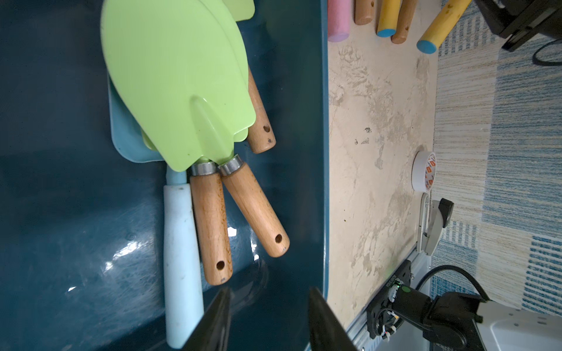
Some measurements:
With respect to the gripper, is the pale blue shovel seen at (181, 243) located on the left or on the right?
Left

How far to go forward till I'm level with the pale blue shovel seen at (181, 243)?
~39 mm

